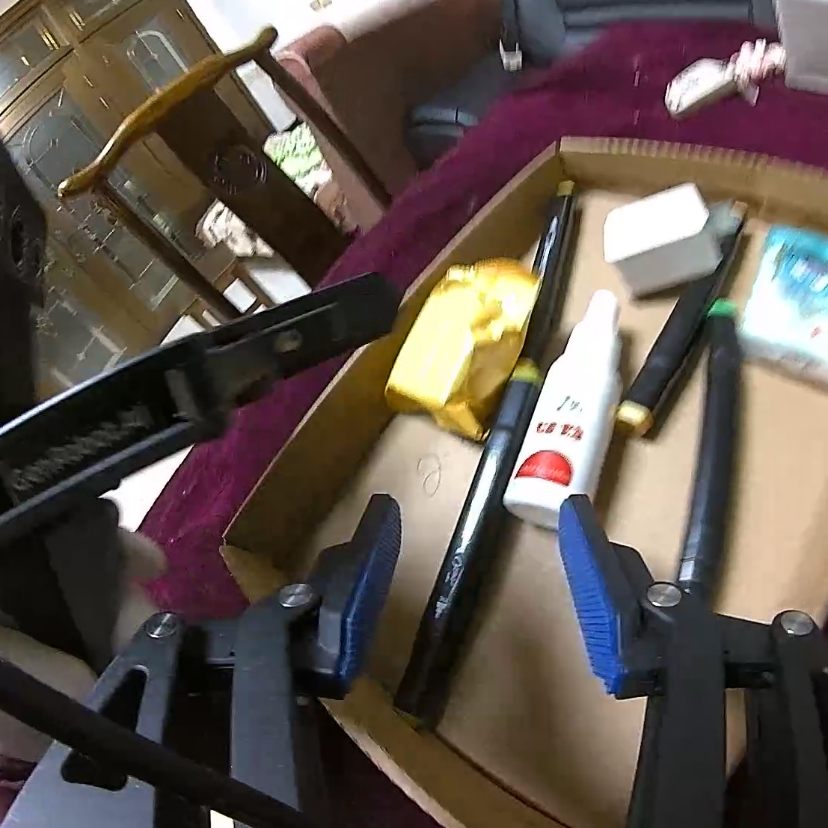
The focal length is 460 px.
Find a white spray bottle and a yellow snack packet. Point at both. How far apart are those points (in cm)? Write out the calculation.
White spray bottle: at (571, 411), depth ≈ 15.1 cm
Yellow snack packet: at (459, 347), depth ≈ 18.1 cm
Difference in the image plane ≈ 4.5 cm
Depth difference = 18.1 - 15.1 = 3.0 cm
Total distance = √(difference in the image plane² + depth difference²) = √(4.5² + 3.0²) = 5.4 cm
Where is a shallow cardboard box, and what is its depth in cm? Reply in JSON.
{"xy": [799, 500], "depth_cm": 12.8}
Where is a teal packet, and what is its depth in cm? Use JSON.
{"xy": [811, 310], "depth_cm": 14.5}
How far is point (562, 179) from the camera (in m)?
0.269
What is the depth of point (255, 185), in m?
0.609
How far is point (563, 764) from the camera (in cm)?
10.9
